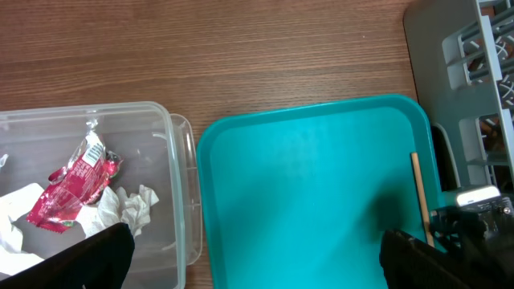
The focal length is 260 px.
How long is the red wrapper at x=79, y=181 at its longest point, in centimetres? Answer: 11.8 centimetres
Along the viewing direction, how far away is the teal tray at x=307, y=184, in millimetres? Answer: 341 millimetres
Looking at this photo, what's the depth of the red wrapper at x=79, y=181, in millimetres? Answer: 297 millimetres
